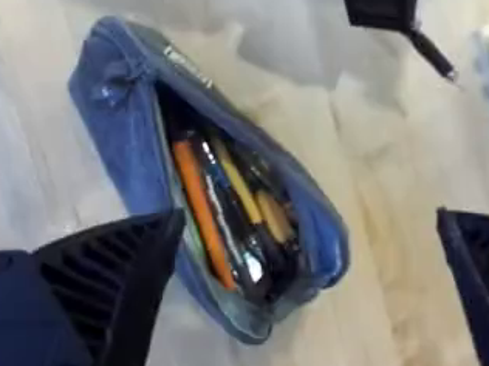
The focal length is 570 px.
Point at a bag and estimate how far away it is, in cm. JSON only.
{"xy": [121, 105], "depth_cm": 34.2}
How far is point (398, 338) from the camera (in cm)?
48.4
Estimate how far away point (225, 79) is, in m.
0.433
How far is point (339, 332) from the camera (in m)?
0.462
